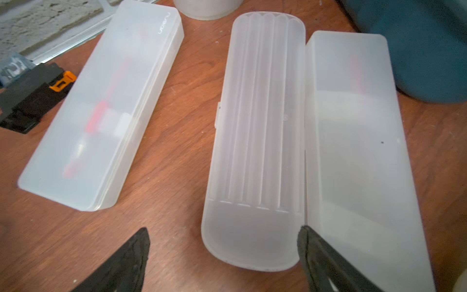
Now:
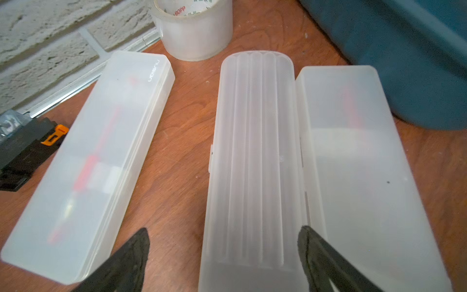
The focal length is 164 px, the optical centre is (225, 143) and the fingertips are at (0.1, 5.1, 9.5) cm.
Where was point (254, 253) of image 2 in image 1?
[253, 196]
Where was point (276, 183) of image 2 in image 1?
[278, 140]
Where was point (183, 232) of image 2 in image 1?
[188, 180]
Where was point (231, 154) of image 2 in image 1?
[238, 110]
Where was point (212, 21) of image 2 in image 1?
out of view
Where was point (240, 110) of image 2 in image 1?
[250, 69]
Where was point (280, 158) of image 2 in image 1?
[285, 116]
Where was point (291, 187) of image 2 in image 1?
[293, 144]
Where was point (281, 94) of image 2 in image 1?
[291, 56]
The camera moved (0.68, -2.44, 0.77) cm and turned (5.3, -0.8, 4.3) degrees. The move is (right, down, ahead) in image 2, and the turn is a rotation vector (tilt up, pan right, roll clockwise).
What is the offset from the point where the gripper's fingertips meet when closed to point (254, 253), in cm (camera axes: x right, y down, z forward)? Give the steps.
Same point in image 1: (253, 196)
Lens distortion: small
Corrected for the turn = (253, 196) rotated by (-5.3, 0.8, -4.3) degrees = (261, 211)
Shift in y = 211 - 253 = -42 px
Pixels from centre = 211 - 143 = 68 px
Depth = (focal length · move down - pixels from centre · move ahead) / shift = (164 · (-2.44) - 68 · 0.77) / (-42) = (-400.16 - 52.36) / (-42) = -452.52 / (-42) = 10.8 cm
Right of the camera ≈ 1.9 cm
Down from the camera ≈ 6.8 cm
From the fingertips = (right, down, depth) - fingertips = (1.9, 6.8, 10.8) - (0.1, 5.1, 9.5) = (1.8, 1.7, 1.3) cm
Is that point where the fingertips would close? no
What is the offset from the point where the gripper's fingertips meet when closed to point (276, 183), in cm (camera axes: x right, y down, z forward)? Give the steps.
Same point in image 1: (278, 140)
Lens distortion: small
Corrected for the turn = (278, 140) rotated by (-5.3, 0.8, -4.3) degrees = (281, 151)
Shift in y = 151 - 183 = -32 px
Pixels from centre = 151 - 143 = 8 px
Depth = (focal length · move down - pixels from centre · move ahead) / shift = (164 · (-2.44) - 8 · 0.77) / (-32) = (-400.16 - 6.16) / (-32) = -406.32 / (-32) = 12.7 cm
Right of the camera ≈ 4.0 cm
Down from the camera ≈ 2.9 cm
From the fingertips = (right, down, depth) - fingertips = (4.0, 2.9, 12.7) - (0.1, 5.1, 9.5) = (3.9, -2.2, 3.2) cm
Is that point where the fingertips would close? no
